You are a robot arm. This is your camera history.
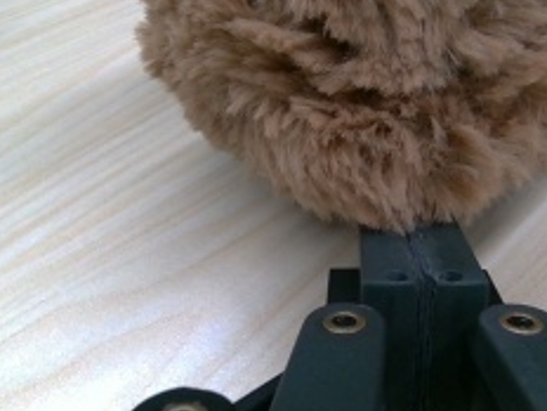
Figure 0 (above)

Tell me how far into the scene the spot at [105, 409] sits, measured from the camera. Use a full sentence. In this image, the depth of the spot at [105, 409] is roughly 125 mm.
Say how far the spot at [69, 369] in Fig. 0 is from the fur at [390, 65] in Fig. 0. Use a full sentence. The spot at [69, 369] in Fig. 0 and the fur at [390, 65] in Fig. 0 are 106 mm apart.
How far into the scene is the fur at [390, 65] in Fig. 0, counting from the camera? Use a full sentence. Measured from the camera, the fur at [390, 65] in Fig. 0 is 85 mm away.
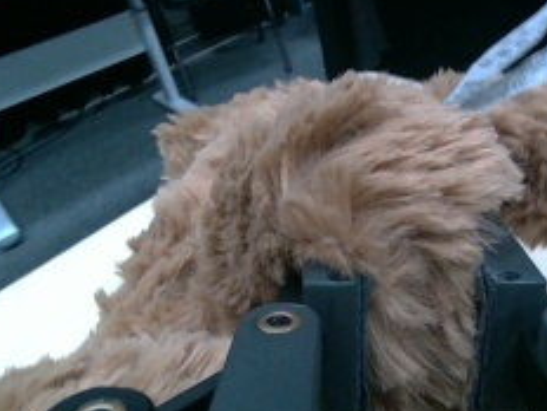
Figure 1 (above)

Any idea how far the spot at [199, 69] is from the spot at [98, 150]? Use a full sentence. The straight-line distance between the spot at [199, 69] and the spot at [98, 150] is 709 mm.
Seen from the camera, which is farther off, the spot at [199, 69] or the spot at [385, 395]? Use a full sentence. Of the spot at [199, 69] and the spot at [385, 395], the more remote from the camera is the spot at [199, 69].
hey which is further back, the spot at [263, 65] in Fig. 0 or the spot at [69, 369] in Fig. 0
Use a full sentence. From the camera's viewpoint, the farther of the spot at [263, 65] in Fig. 0 and the spot at [69, 369] in Fig. 0 is the spot at [69, 369] in Fig. 0.
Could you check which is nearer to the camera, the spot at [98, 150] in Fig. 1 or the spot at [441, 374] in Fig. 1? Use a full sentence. Comparing the spot at [98, 150] in Fig. 1 with the spot at [441, 374] in Fig. 1, the nearer to the camera is the spot at [441, 374] in Fig. 1.
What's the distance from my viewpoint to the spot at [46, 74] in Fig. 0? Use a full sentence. Measured from the camera, the spot at [46, 74] in Fig. 0 is 230 mm away.
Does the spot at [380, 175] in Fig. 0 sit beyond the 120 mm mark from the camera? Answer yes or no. No.
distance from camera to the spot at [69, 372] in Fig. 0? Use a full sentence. The image puts the spot at [69, 372] in Fig. 0 at a depth of 134 mm.
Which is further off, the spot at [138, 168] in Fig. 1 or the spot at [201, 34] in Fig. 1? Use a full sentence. In terms of distance to the camera, between the spot at [138, 168] in Fig. 1 and the spot at [201, 34] in Fig. 1 the larger belongs to the spot at [201, 34] in Fig. 1.
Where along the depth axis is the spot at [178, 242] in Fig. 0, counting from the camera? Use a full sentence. The depth of the spot at [178, 242] in Fig. 0 is 157 mm.
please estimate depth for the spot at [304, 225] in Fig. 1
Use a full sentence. From where the picture was taken, the spot at [304, 225] in Fig. 1 is about 86 mm away.
